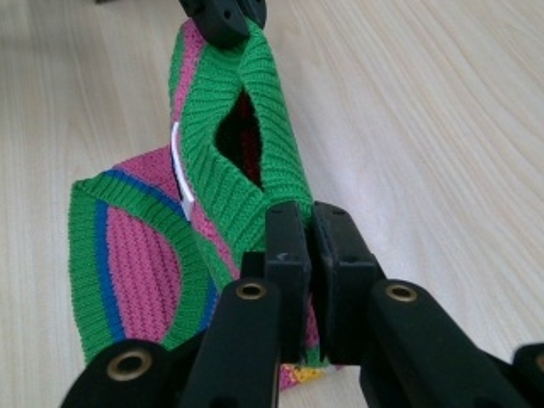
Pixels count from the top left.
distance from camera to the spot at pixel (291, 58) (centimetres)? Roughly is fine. 29 cm
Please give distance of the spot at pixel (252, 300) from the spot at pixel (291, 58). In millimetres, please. 260 mm
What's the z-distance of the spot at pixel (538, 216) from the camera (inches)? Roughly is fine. 9 in
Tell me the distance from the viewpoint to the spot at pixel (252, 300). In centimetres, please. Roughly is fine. 7 cm
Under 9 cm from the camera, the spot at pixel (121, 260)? no
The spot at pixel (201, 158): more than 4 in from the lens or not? yes
